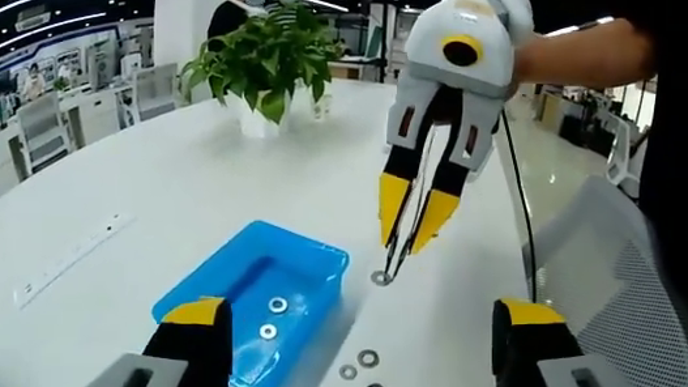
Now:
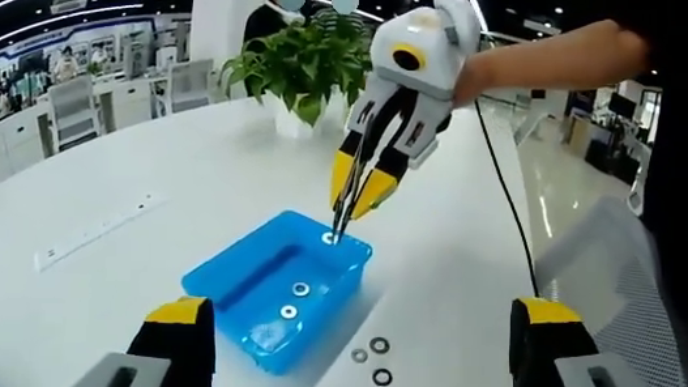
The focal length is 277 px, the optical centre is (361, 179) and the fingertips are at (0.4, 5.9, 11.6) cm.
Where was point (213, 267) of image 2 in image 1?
[185, 289]
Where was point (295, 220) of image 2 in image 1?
[265, 230]
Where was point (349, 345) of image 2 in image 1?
[336, 362]
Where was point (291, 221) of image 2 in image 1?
[261, 231]
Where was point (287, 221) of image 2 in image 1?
[257, 232]
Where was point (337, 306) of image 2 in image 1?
[318, 321]
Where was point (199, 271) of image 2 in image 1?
[171, 295]
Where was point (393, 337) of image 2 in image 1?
[381, 349]
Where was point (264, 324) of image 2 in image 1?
[243, 347]
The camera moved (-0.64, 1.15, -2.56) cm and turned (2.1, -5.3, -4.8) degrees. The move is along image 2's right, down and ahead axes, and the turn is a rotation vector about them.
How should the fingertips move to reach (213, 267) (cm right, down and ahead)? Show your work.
Match in image 1: (185, 289)
Lens distortion: too large to triangulate
Depth ~ 23.8 cm
Right of the camera ~ -14.7 cm
Down from the camera ~ 8.7 cm
Offset = (right, down, depth) - fingertips = (-14.7, 8.7, 23.8) - (0.4, 5.9, 11.6) = (-15.1, 2.8, 12.2) cm
Would the fingertips close on that exact spot? no
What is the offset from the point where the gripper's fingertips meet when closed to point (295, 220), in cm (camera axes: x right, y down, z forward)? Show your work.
Match in image 1: (265, 230)
Lens distortion: too large to triangulate
Depth ~ 33.2 cm
Right of the camera ~ -8.1 cm
Down from the camera ~ 5.0 cm
Offset = (right, down, depth) - fingertips = (-8.1, 5.0, 33.2) - (0.4, 5.9, 11.6) = (-8.5, -0.9, 21.6) cm
Would the fingertips close on that exact spot? no
